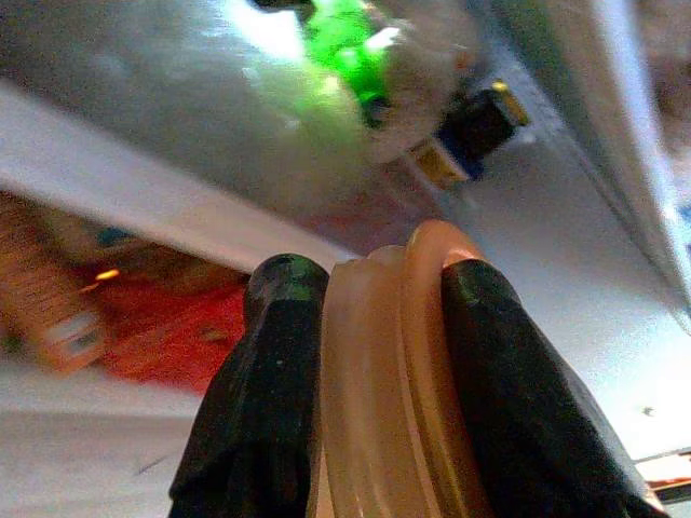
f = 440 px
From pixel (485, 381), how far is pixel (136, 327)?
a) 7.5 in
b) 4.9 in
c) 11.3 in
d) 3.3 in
c
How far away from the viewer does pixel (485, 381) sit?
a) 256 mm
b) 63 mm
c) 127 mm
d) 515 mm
b
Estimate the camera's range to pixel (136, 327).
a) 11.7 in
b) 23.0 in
a
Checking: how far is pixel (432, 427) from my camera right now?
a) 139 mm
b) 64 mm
b
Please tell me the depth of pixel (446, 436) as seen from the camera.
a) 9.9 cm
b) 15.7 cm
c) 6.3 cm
c
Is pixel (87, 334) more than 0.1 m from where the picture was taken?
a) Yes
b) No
a
